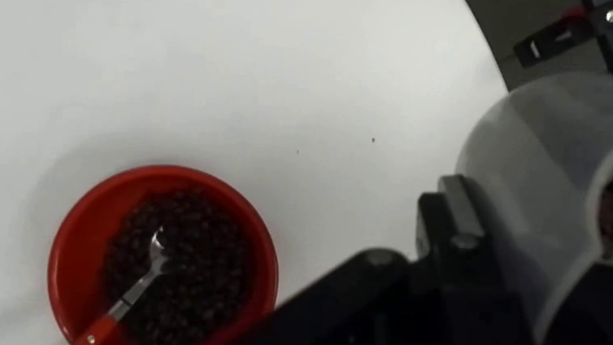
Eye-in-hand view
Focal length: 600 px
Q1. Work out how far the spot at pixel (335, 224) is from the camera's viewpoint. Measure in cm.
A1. 49.2 cm.

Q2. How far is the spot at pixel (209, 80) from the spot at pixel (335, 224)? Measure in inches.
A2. 6.1 in.

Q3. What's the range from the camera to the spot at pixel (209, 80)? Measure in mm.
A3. 492 mm.

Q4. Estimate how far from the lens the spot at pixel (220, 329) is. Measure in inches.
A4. 18.8 in.

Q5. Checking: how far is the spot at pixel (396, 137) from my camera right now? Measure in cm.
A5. 48.7 cm.

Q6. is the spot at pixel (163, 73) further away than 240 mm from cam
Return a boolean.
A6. True

